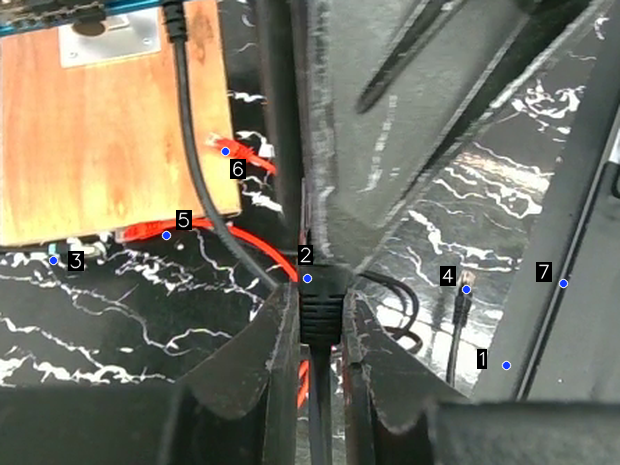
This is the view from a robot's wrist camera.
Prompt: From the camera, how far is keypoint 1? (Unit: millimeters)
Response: That's 464mm.

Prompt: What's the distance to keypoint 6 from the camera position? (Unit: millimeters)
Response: 502mm from the camera.

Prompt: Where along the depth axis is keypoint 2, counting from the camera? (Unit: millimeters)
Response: Estimated at 137mm.

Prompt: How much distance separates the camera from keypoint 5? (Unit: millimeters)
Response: It's 508mm away.

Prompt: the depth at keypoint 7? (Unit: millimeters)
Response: The camera is 476mm from keypoint 7.

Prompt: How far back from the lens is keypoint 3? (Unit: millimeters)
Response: I'd say 511mm.

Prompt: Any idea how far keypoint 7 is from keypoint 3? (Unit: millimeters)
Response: Approximately 467mm.

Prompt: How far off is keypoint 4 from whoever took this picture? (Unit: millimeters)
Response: Its depth is about 477mm.

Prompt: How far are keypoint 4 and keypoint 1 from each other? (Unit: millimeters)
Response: Estimated: 74mm.

